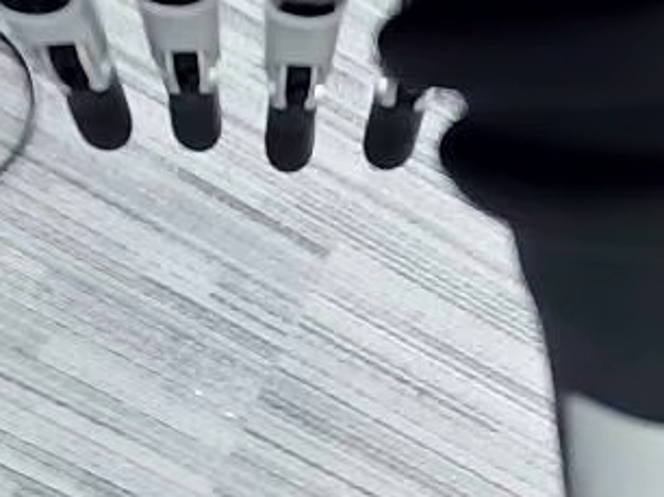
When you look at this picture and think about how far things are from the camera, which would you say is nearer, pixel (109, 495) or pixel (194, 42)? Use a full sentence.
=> In the comparison between pixel (109, 495) and pixel (194, 42), the closer to the camera is pixel (194, 42).
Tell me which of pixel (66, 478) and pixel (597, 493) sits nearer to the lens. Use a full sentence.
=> Between pixel (66, 478) and pixel (597, 493), the one that comes first in depth is pixel (597, 493).
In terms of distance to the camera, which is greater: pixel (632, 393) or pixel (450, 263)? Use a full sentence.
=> Between pixel (632, 393) and pixel (450, 263), the one lying at greater depth is pixel (450, 263).
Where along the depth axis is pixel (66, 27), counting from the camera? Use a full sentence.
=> The camera sees pixel (66, 27) at a depth of 0.125 m.
